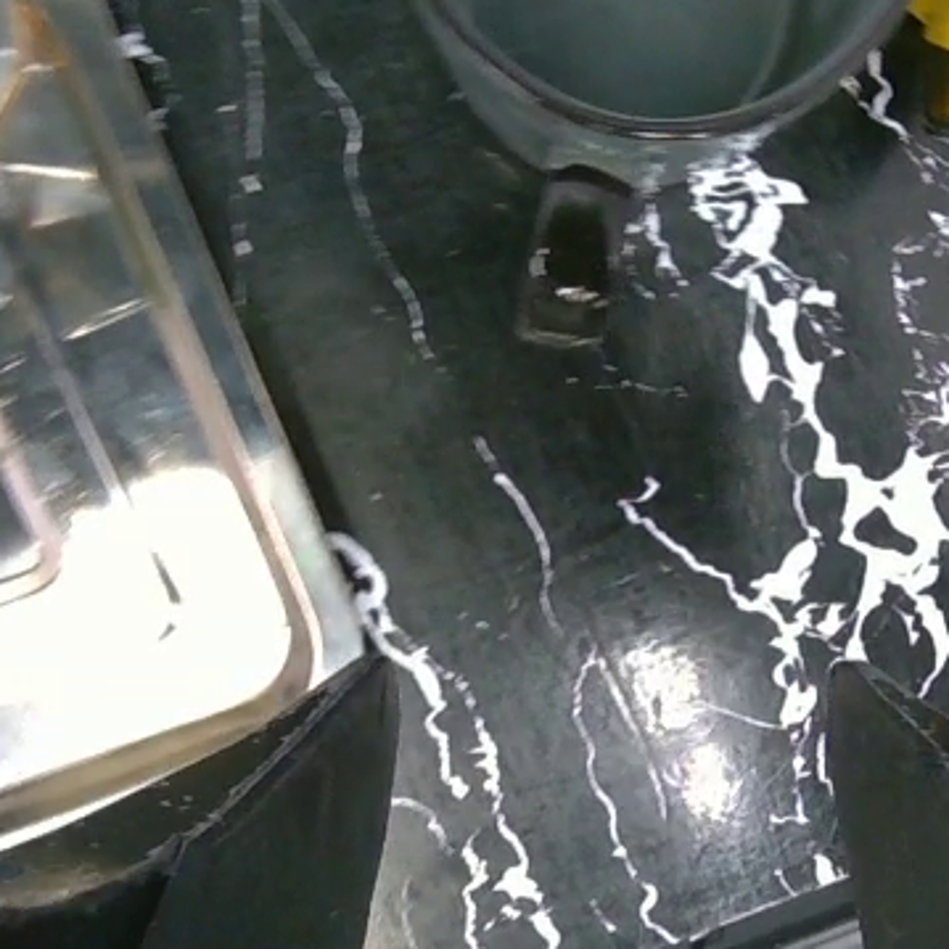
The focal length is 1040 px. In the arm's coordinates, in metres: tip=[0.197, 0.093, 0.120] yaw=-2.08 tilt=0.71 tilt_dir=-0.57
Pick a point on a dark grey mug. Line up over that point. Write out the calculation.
Dark grey mug: pixel (633, 46)
Where the gripper would land: (593, 555)
Error right in the picture ≈ 0.011 m
Error up in the picture ≈ 0.120 m
Picture right, in the arm's axes = (cos(yaw), sin(yaw)) = (cos(-2.08), sin(-2.08)) = (-0.487, -0.873)
Picture up, in the arm's axes = (-sin(yaw), cos(yaw)) = (0.873, -0.487)
Move = error right × picture right + error up × picture up = 0.011 × (-0.487, -0.873) + 0.120 × (0.873, -0.487) = (0.099, -0.068) m
Target = tip + move = (0.197, 0.093) + (0.099, -0.068) = (0.296, 0.025) m
Distance to move = √(0.099² + (-0.068)²) = 0.120 m
Lined up before the move (within 0.02 m)? 0.120 ≥ 0.02, so no
